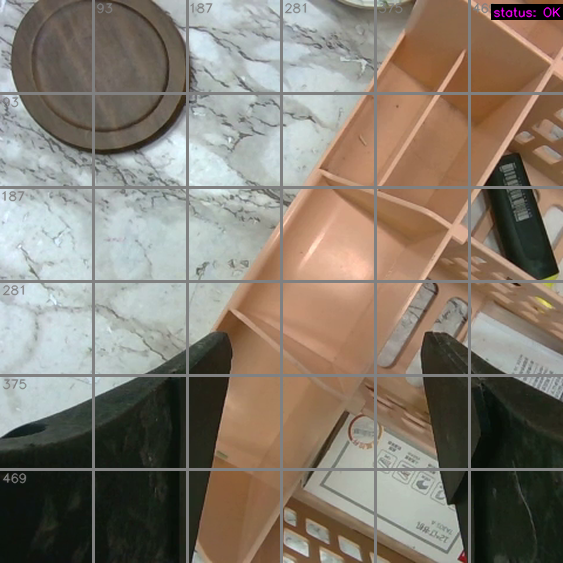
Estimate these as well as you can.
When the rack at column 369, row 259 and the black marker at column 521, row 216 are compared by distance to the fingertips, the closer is the rack.
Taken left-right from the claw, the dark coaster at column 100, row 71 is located 122 millimetres to the left.
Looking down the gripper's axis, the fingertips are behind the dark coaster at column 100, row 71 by 163 millimetres.
